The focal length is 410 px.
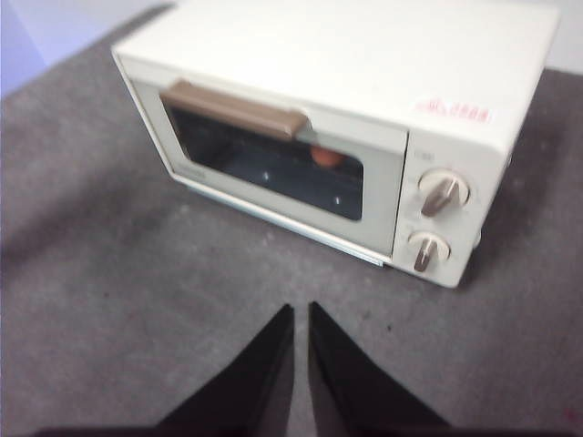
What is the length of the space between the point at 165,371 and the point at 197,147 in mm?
246

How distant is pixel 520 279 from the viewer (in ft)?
1.383

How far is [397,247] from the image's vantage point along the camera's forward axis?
15.29 inches

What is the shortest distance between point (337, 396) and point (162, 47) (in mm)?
385

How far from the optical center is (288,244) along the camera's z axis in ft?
1.568

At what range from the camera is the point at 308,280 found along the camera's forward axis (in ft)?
1.455

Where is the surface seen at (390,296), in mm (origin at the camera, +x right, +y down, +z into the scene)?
(94, 82, 423)

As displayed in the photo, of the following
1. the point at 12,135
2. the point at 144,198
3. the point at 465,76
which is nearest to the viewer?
the point at 465,76

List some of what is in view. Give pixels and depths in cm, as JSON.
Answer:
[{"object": "egg", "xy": [328, 157], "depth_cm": 36.5}]

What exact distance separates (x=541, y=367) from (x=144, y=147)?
566 mm

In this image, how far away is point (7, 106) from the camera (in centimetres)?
72.8

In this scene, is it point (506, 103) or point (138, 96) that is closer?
point (506, 103)

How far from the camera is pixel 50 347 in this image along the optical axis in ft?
1.382

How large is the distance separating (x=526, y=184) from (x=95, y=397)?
1.720ft

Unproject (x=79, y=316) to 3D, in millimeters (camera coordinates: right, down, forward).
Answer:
(-234, 106, 441)

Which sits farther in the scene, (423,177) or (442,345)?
(442,345)

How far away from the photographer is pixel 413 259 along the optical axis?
386mm

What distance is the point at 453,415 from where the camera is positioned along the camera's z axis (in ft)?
1.139
